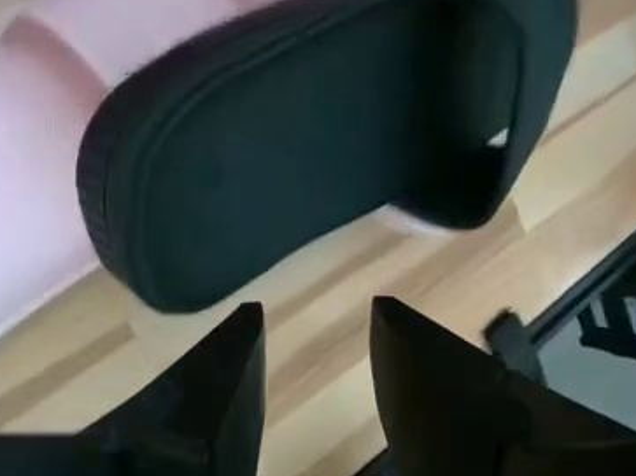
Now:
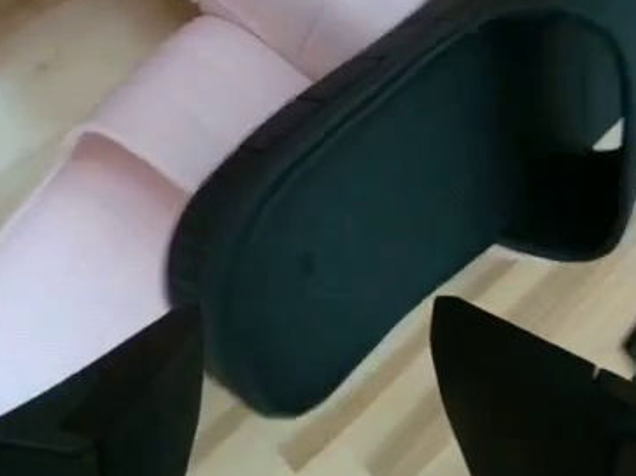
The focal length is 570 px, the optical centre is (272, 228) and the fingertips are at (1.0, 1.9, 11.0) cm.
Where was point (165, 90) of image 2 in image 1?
out of view
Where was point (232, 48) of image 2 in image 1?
out of view
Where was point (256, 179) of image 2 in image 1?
[181, 78]
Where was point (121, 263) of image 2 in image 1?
[32, 154]
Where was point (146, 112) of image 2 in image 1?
[84, 8]
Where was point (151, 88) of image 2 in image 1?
out of view
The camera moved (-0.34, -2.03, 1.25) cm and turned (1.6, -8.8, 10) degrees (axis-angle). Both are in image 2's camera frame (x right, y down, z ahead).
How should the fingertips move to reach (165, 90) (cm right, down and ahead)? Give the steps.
Same point in image 1: out of view, so can't triangulate
Depth ≈ 20.2 cm
Right of the camera = (x − centre x) × depth ÷ focal length = (165 − 272) × 20.2 ÷ 570 = -3.8 cm
Down from the camera = (y − centre y) × depth ÷ focal length = (90 − 228) × 20.2 ÷ 570 = -4.9 cm
Offset = (right, down, depth) − fingertips = (-3.8, -4.9, 20.2) − (1.0, 1.9, 11.0) = (-4.8, -6.8, 9.2) cm
Would the fingertips close on that exact spot? no
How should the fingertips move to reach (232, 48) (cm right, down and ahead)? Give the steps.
Same point in image 1: out of view, so can't triangulate
Depth ≈ 21.0 cm
Right of the camera = (x − centre x) × depth ÷ focal length = (232 − 272) × 21.0 ÷ 570 = -1.5 cm
Down from the camera = (y − centre y) × depth ÷ focal length = (48 − 228) × 21.0 ÷ 570 = -6.6 cm
Offset = (right, down, depth) − fingertips = (-1.5, -6.6, 21.0) − (1.0, 1.9, 11.0) = (-2.5, -8.5, 10.0) cm
Would the fingertips close on that exact spot? no
